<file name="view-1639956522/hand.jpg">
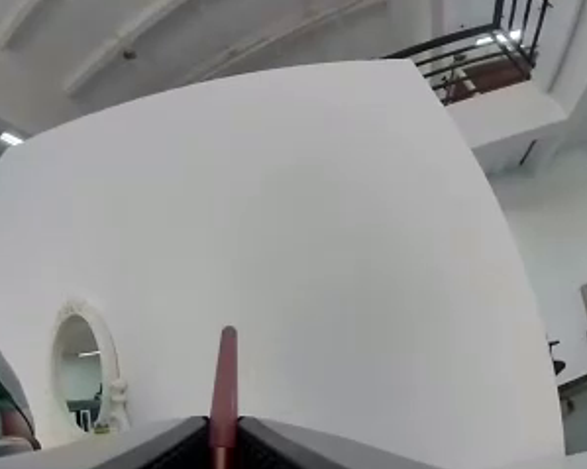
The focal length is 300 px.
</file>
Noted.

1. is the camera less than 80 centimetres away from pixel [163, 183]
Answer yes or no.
No.
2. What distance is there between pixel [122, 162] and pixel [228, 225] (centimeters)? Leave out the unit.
80.3
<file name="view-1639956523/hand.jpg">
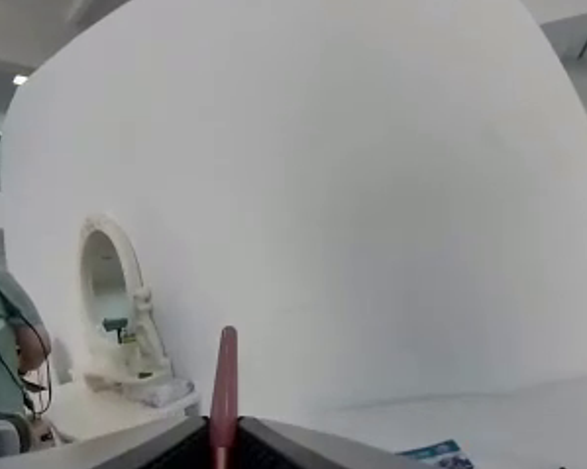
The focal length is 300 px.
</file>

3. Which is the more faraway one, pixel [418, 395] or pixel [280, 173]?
pixel [280, 173]
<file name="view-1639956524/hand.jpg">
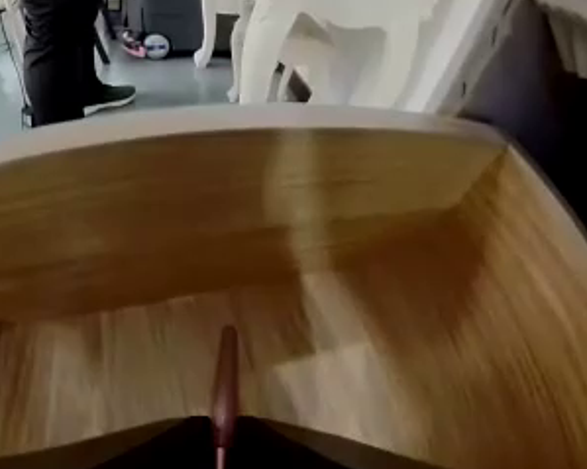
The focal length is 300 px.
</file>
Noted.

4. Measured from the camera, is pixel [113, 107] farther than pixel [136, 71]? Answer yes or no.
No.
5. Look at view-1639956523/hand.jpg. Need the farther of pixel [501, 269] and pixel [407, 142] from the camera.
pixel [407, 142]
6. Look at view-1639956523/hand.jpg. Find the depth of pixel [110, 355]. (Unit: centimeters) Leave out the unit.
117.6
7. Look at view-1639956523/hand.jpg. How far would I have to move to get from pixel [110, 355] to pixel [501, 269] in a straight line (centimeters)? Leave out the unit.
153.4
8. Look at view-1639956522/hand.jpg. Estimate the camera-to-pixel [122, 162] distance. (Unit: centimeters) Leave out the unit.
137.4
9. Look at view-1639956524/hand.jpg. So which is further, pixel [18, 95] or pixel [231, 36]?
pixel [231, 36]
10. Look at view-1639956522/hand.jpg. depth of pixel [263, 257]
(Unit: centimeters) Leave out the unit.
95.8
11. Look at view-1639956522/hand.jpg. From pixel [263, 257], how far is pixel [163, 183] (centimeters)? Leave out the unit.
61.1
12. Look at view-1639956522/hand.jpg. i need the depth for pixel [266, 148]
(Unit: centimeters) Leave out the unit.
109.1
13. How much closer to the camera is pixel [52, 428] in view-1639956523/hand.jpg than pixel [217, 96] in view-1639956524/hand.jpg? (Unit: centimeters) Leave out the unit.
54.3
